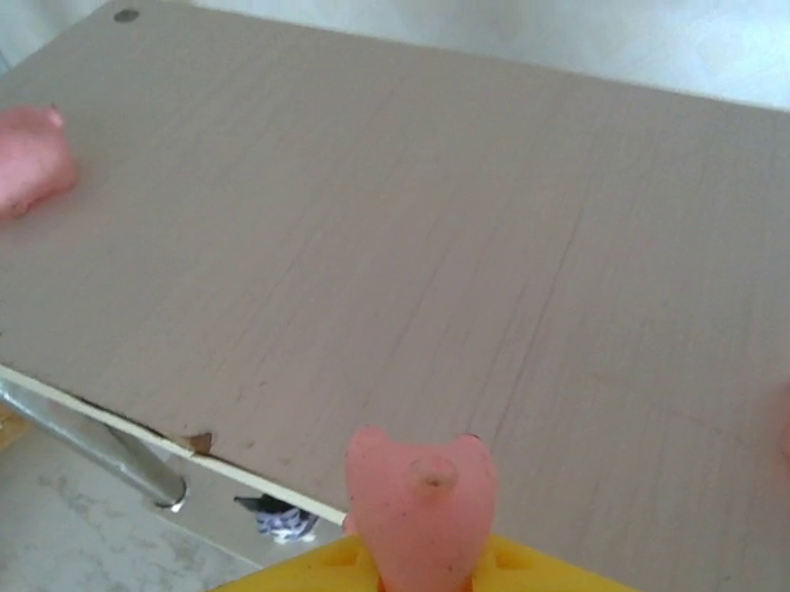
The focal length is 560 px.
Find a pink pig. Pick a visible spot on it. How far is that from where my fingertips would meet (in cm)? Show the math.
Where the fingertips would meet: pixel (425, 561), depth: about 9.3 cm
Pink pig: pixel (19, 156), depth: about 18.6 cm
Forward = object depth - fingertip depth = 18.6 - 9.3 = 9.3 cm
Right of the fingertips: about -13.6 cm
Down from the fingertips: about -9.9 cm
Distance = sqrt(forward^2 + right^2 + down^2) = sqrt(9.3^2 + (-13.6)^2 + (-9.9)^2) = 19.2 cm
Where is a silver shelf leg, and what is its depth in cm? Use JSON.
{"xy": [111, 447], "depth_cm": 34.9}
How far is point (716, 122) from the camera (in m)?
0.207
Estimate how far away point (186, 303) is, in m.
0.172
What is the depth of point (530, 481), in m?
0.135
